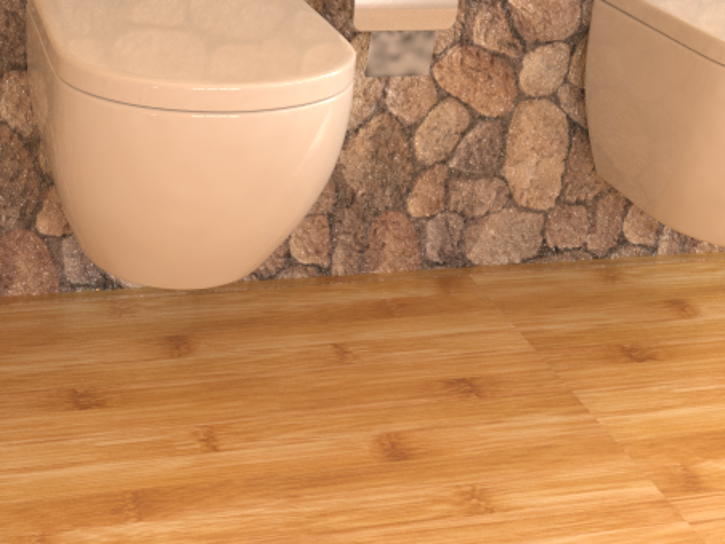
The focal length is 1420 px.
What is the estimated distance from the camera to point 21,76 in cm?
201

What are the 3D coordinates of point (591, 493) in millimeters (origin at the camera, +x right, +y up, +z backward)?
(287, -278, -1828)

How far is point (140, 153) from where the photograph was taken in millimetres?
1610

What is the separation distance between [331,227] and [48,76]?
0.66m

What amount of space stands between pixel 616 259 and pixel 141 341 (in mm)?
861

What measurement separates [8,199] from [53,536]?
0.62m

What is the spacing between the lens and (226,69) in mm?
1622

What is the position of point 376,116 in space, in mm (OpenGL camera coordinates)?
(21, 243, -2214)

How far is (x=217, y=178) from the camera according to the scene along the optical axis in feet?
5.36

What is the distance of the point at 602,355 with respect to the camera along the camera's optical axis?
2.17 meters

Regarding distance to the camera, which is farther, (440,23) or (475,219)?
(475,219)

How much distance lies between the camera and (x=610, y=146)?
227 centimetres

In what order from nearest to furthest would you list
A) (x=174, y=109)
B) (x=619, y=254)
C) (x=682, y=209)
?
(x=174, y=109)
(x=682, y=209)
(x=619, y=254)

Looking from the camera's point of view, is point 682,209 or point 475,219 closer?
point 682,209

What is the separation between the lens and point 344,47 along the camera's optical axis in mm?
1745

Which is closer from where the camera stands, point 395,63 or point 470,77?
point 395,63

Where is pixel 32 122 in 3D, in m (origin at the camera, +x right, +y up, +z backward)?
(-0.48, 0.22, -2.04)

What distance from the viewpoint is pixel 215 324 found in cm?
216

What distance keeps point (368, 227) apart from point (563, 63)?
0.41 meters

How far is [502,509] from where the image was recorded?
1778mm

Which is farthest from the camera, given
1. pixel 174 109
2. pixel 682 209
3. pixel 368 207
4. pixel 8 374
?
pixel 368 207

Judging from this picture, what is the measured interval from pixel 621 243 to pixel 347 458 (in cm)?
82

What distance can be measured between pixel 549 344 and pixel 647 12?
1.70ft
